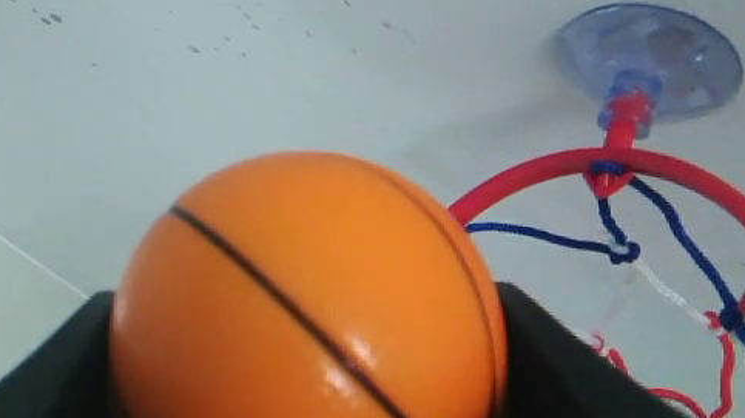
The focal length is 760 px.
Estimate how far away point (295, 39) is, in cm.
24.2
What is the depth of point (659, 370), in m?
0.32
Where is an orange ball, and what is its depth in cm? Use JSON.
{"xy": [310, 355], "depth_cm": 8.9}
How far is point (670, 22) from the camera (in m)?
0.17
